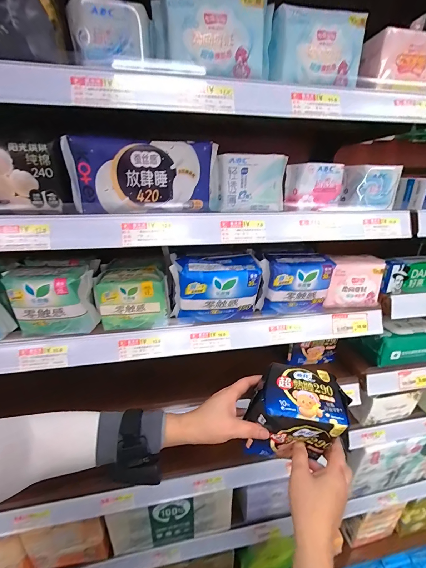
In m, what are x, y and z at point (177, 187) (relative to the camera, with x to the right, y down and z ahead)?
(-0.047, -0.129, 0.354)

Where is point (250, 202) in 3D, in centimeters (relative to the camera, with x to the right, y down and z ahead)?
(5.3, -11.5, 37.6)

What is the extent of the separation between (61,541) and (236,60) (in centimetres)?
94.7

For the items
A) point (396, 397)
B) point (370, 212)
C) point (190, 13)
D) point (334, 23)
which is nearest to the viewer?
point (190, 13)

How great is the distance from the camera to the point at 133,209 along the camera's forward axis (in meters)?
0.349

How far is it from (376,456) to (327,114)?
0.768 meters

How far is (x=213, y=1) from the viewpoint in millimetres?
274

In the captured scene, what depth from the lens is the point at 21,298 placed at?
36.5cm

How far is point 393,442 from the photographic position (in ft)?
2.132

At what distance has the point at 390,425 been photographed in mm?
646

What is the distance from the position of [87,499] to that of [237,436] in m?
0.418

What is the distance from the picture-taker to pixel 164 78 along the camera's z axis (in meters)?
0.296

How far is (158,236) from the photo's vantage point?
1.149 ft

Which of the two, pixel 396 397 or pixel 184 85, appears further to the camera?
pixel 396 397

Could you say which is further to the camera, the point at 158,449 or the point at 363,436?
the point at 363,436

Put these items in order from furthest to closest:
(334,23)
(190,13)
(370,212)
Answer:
(370,212) → (334,23) → (190,13)

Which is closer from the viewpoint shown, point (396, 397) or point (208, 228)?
point (208, 228)

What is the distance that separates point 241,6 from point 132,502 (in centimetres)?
82.6

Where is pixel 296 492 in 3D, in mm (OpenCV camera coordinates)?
(98, 244, 311)

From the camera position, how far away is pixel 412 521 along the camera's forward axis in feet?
2.986

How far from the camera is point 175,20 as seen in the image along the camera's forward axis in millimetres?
281

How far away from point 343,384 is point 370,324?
15.8 cm

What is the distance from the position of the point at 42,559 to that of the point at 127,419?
0.575m
